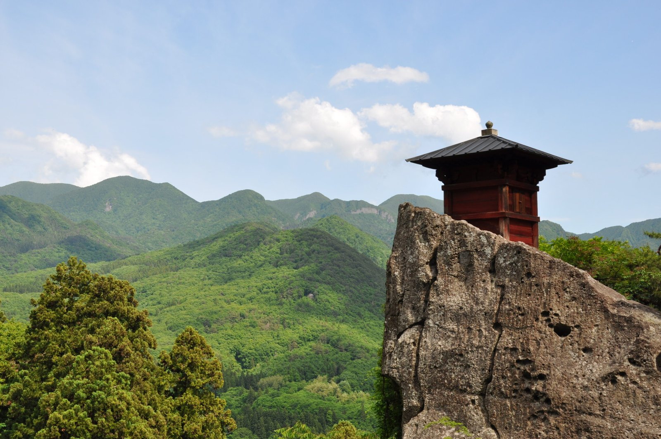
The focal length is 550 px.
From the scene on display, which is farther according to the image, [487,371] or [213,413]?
[213,413]

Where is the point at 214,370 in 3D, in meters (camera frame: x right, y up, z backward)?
(-6.02, -7.80, -28.50)

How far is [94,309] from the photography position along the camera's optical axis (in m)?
28.1

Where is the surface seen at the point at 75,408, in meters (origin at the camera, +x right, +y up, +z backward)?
(-10.79, -8.00, -23.30)

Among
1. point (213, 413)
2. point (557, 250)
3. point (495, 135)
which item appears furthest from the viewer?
point (213, 413)

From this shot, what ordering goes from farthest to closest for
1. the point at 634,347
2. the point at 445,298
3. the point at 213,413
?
the point at 213,413 → the point at 445,298 → the point at 634,347

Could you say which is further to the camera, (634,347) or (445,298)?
(445,298)

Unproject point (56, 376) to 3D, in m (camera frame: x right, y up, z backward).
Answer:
(-13.01, -7.44, -26.19)

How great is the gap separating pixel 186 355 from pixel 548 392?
2142 cm

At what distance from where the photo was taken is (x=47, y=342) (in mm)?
27156

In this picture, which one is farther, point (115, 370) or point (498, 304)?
point (115, 370)

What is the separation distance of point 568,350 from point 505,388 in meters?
1.51

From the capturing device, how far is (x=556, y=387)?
10.7m

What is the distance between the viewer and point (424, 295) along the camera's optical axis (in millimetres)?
13109

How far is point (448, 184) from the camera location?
596 inches

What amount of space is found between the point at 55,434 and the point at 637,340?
21.8 m

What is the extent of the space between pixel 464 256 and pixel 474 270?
40 centimetres

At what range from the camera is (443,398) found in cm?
1205

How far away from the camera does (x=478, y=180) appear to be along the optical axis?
14641mm

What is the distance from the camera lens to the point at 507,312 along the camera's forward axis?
11.7 metres

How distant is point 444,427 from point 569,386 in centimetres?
273

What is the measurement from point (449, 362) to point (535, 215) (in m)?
5.50

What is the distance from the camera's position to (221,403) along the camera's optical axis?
28.9 m
